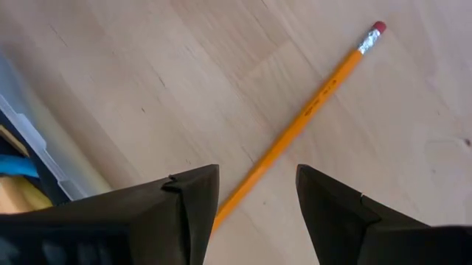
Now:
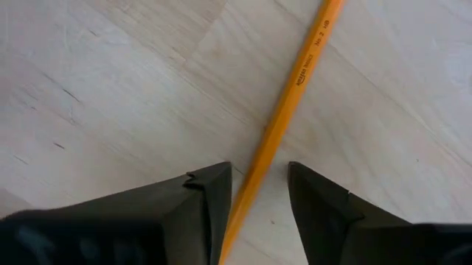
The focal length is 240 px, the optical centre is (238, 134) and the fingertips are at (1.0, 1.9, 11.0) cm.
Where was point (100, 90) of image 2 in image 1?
[180, 84]
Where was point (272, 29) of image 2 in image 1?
[299, 75]
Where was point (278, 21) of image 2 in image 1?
[304, 71]
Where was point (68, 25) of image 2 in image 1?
[175, 41]
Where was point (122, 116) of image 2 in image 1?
[188, 105]
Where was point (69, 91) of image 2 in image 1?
[161, 80]
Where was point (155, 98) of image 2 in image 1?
[213, 99]
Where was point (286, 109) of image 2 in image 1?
[293, 129]
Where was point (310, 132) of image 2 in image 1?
[306, 148]
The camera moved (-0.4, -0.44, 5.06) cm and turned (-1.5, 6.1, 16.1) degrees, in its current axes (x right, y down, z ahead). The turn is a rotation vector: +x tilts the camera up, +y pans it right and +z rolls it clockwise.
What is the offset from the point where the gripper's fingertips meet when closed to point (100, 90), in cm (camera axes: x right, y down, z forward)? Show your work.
In image 1: (180, 84)
Lens distortion: small
Without the rotation = (180, 84) rotated by (1.5, -6.1, -16.1) degrees = (139, 98)
Parallax in x = 139 - 100 = 39 px
Pixels from centre = 139 - 238 = -99 px
Depth = (focal length * move right - pixels from centre * move ahead) / parallax = (240 * (-0.4) - (-99) * 5.06) / 39 = (-96 - (-500.94)) / 39 = 404.94 / 39 = 10.4 cm
Right of the camera = (x - centre x) * depth / focal length = (100 - 238) * 10.4 / 240 = -6.0 cm
Down from the camera = (y - centre y) * depth / focal length = (90 - 134) * 10.4 / 240 = -1.9 cm
From the fingertips = (right, down, depth) - fingertips = (-6.0, -1.9, 10.4) - (1.0, 1.9, 11.0) = (-7.0, -3.8, -0.6) cm
Would closing now pinch that exact spot? no
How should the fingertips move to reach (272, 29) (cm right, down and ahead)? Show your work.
In image 1: (299, 75)
Lens distortion: small
Without the rotation = (299, 75) rotated by (1.5, -6.1, -16.1) degrees = (254, 58)
Parallax in y = 58 - 29 = 29 px
Pixels from centre = 58 - 134 = -76 px
Depth = (focal length * move down - pixels from centre * move ahead) / parallax = (240 * (-0.44) - (-76) * 5.06) / 29 = (-105.6 - (-384.56)) / 29 = 278.96 / 29 = 9.6 cm
Right of the camera = (x - centre x) * depth / focal length = (272 - 238) * 9.6 / 240 = 1.4 cm
Down from the camera = (y - centre y) * depth / focal length = (29 - 134) * 9.6 / 240 = -4.2 cm
From the fingertips = (right, down, depth) - fingertips = (1.4, -4.2, 9.6) - (1.0, 1.9, 11.0) = (0.4, -6.1, -1.4) cm
Would closing now pinch that exact spot? no
